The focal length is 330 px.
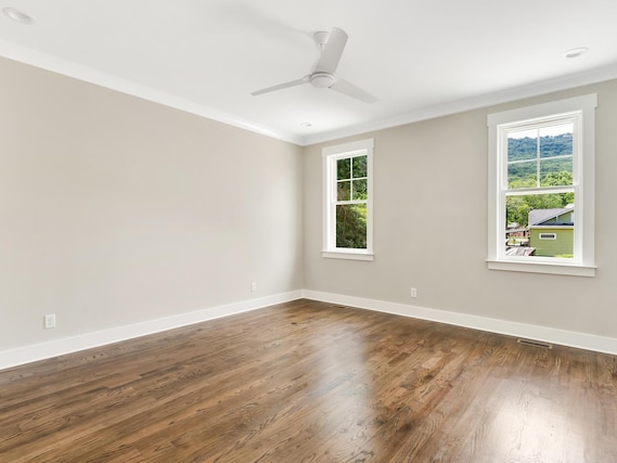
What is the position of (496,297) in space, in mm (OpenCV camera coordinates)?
(2159, 762, 3878)

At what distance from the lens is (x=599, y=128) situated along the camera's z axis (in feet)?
10.7

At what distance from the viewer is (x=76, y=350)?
3165 mm

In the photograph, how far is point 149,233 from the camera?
3742 millimetres

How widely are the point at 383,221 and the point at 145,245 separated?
3112 mm

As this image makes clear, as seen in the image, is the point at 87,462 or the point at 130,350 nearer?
the point at 87,462

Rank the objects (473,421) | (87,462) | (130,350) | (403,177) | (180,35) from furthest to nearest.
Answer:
(403,177) > (130,350) > (180,35) > (473,421) > (87,462)

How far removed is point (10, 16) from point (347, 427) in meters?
3.67

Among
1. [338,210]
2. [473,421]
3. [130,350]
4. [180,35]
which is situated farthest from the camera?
[338,210]

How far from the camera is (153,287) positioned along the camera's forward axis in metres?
3.78

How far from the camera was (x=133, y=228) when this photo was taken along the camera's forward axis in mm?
3612

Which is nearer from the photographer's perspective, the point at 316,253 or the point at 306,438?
the point at 306,438

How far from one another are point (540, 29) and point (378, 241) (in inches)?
116

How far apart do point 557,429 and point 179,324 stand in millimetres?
3632

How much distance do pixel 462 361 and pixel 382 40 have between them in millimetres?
2838

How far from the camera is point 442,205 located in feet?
14.0

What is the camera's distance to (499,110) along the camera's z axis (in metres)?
3.85

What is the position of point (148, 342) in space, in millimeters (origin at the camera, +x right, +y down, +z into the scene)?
(-1684, 1159, 3484)

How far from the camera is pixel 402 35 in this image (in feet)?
8.71

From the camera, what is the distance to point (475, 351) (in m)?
3.24

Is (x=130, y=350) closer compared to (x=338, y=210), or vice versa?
(x=130, y=350)

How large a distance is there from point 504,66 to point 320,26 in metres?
1.88

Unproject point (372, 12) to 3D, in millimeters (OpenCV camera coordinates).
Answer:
(453, -1555, 2378)
